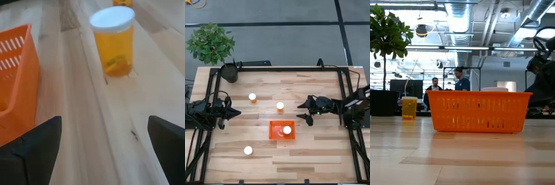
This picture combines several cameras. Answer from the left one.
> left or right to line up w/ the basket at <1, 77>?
Left
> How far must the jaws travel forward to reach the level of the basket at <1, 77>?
146 millimeters
